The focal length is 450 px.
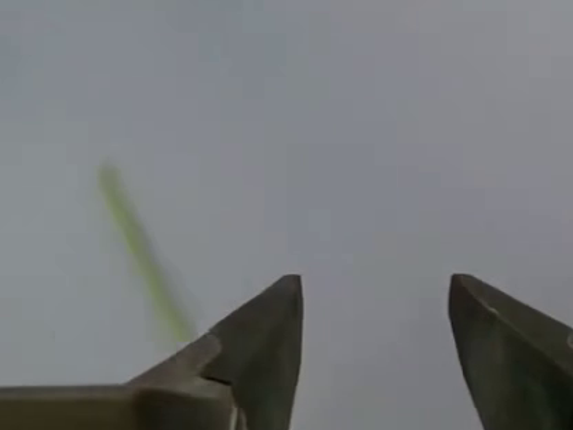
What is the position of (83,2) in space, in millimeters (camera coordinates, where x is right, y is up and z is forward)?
(-142, 151, 332)

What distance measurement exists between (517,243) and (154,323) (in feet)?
0.612

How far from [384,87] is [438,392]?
165 mm

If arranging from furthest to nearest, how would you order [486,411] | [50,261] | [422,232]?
[50,261]
[422,232]
[486,411]

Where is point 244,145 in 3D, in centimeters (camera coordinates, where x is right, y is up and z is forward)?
(-2.3, 4.0, 26.1)

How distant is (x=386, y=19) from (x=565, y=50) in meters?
0.105

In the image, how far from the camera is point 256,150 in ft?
0.847

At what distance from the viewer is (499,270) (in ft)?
0.669

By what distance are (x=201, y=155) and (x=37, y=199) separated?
10.3 cm

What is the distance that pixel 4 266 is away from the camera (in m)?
0.270

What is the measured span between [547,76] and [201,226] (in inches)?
8.18

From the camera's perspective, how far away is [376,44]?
0.867 ft

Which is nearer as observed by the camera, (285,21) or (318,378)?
(318,378)

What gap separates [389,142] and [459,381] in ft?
0.413

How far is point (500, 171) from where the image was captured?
22.0cm

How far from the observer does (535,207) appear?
0.688ft

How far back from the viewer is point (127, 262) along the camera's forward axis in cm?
25.3

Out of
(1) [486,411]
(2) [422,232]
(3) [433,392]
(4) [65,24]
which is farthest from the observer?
(4) [65,24]

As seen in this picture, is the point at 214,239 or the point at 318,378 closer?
the point at 318,378

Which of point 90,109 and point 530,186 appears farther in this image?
point 90,109

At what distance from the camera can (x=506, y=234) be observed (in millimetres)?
209

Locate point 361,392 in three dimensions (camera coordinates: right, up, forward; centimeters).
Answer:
(3.5, -8.1, 20.1)

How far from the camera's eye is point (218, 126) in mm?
270
